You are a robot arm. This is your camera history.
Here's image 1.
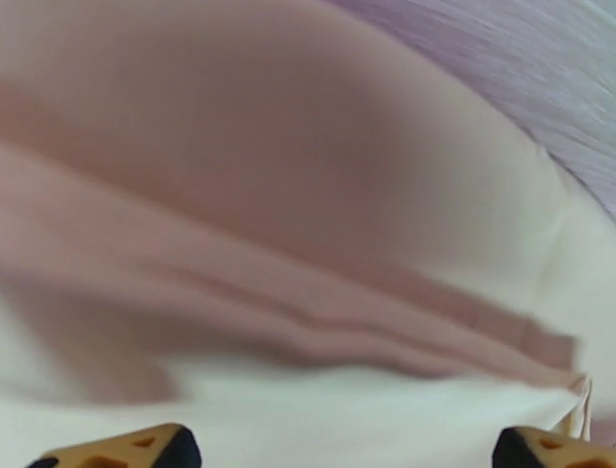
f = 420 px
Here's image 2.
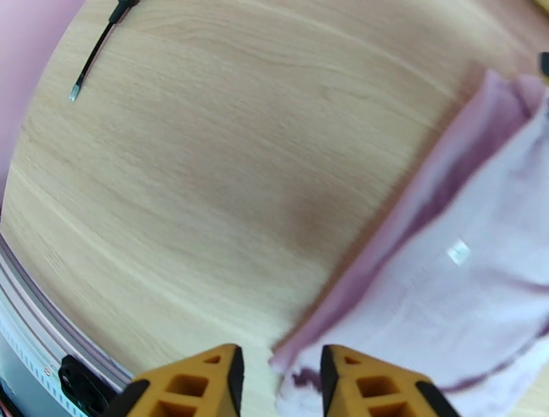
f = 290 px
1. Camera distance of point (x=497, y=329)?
14.2 centimeters.
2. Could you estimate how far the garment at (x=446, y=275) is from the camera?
14.4 centimeters.
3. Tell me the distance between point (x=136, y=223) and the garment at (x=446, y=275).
18.7 centimeters.
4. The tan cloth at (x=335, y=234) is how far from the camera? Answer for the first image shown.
11.9 centimeters.
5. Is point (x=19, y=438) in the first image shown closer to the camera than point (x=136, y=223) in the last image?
Yes.
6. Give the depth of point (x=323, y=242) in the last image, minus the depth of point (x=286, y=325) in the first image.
3.1 centimeters.
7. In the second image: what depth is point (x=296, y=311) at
15.4 centimeters.
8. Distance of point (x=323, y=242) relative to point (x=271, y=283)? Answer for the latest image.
3.6 centimeters.
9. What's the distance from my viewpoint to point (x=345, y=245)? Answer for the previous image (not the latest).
12.0 centimeters.
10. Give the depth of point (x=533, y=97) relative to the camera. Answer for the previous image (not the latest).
13.1 centimeters.
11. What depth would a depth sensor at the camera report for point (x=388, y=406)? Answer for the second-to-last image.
13.3 centimeters.
